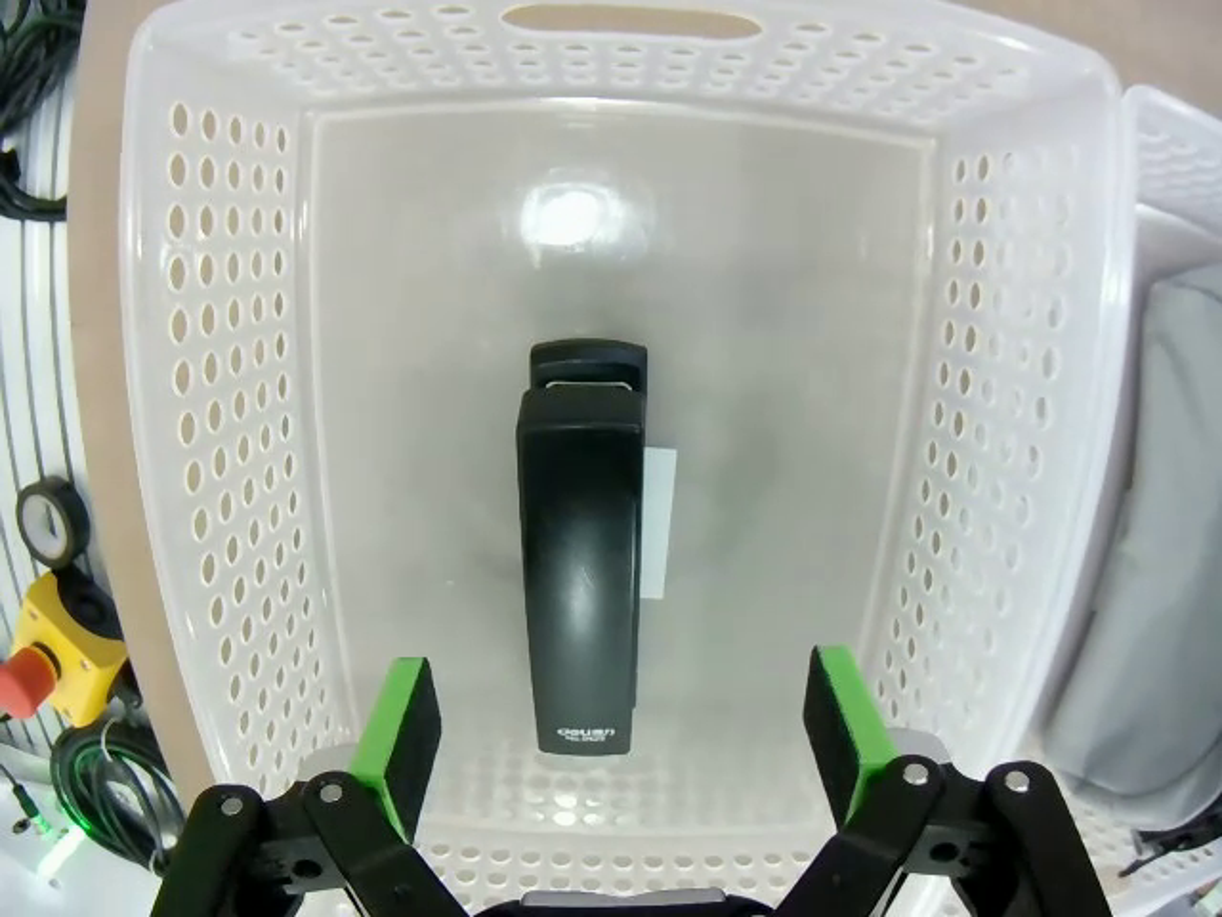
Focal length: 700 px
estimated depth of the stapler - 17 centimetres
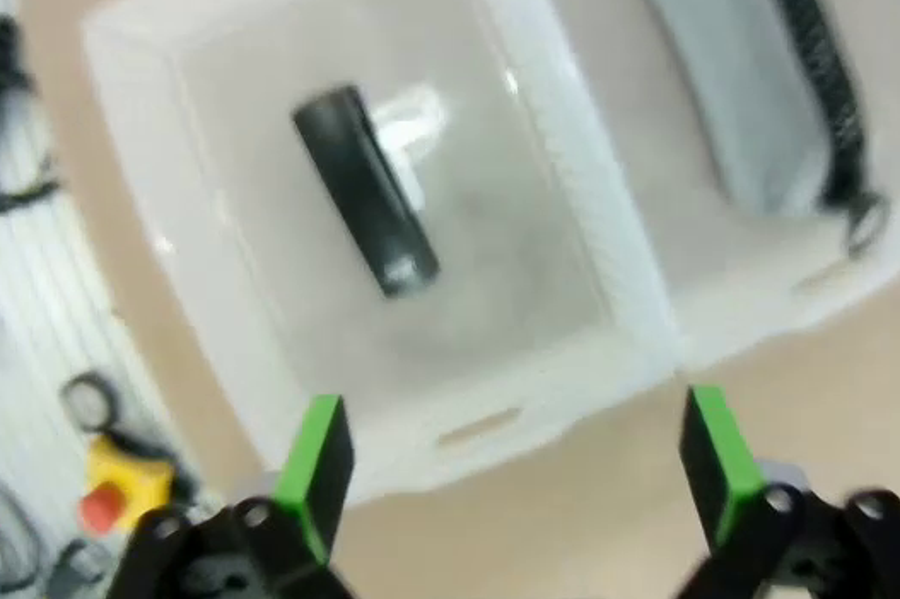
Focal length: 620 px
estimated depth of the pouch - 30 centimetres
